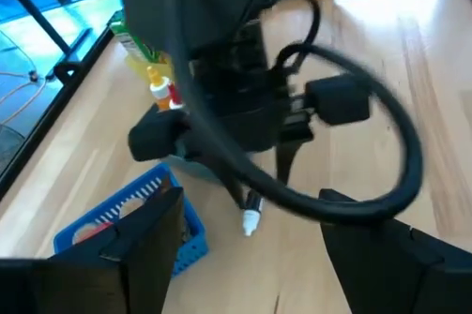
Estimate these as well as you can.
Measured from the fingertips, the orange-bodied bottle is 30.5 centimeters away.
